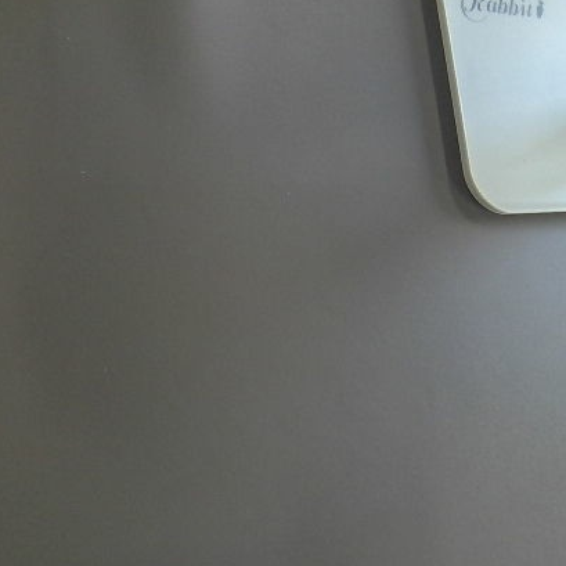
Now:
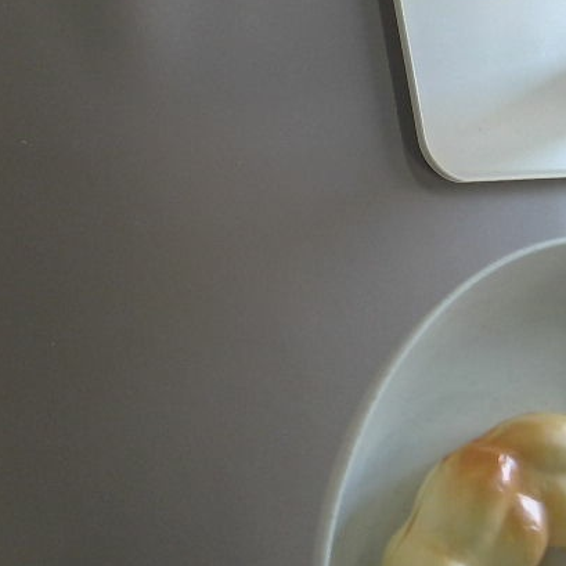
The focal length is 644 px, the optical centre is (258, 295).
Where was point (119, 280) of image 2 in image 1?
[172, 307]
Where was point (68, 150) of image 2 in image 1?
[126, 180]
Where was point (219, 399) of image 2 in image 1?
[265, 426]
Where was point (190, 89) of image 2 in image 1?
[243, 121]
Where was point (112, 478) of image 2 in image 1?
[161, 501]
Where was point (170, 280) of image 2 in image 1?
[221, 308]
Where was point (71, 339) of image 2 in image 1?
[125, 365]
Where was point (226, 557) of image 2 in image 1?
out of view
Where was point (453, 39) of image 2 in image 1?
[498, 72]
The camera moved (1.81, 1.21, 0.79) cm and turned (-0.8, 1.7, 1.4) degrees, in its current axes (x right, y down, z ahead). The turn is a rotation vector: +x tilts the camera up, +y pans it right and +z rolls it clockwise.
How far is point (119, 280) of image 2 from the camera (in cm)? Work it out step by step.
Match in image 1: (172, 307)
Lens distortion: small
Without the rotation = (172, 307) rotated by (0.8, -1.7, -1.4) degrees = (153, 300)
Disparity in x = 153 - 119 = 34 px
Pixels from centre = 153 - 258 = -105 px
Depth = (focal length * move right - pixels from centre * move ahead) / disparity = (644 * 1.81 - (-105) * 0.79) / 34 = (1165.64 - (-82.95)) / 34 = 1248.59 / 34 = 36.7 cm
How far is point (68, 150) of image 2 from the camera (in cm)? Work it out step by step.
Match in image 1: (126, 180)
Lens distortion: small
Without the rotation = (126, 180) rotated by (0.8, -1.7, -1.4) degrees = (103, 173)
Disparity in x = 103 - 68 = 35 px
Pixels from centre = 103 - 258 = -155 px
Depth = (focal length * move right - pixels from centre * move ahead) / disparity = (644 * 1.81 - (-155) * 0.79) / 35 = (1165.64 - (-122.45)) / 35 = 1288.09 / 35 = 36.8 cm
